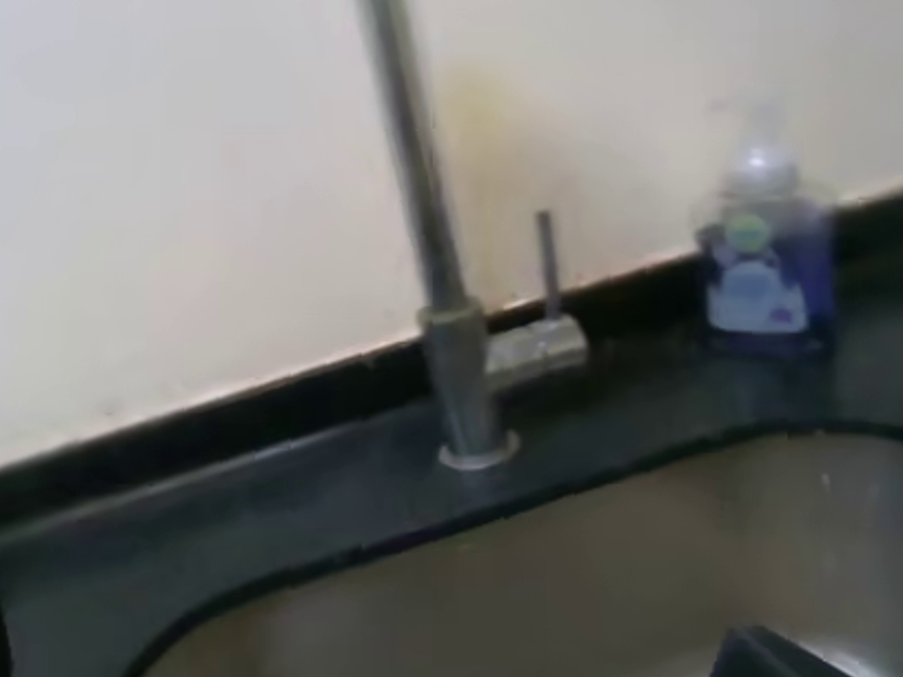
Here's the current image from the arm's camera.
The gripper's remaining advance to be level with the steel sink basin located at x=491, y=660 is 218 millimetres.
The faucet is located 308 millimetres from the end effector's fingertips.
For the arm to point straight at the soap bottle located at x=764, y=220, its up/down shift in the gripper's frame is 41 millimetres down.
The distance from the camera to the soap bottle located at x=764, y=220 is 436 millimetres.
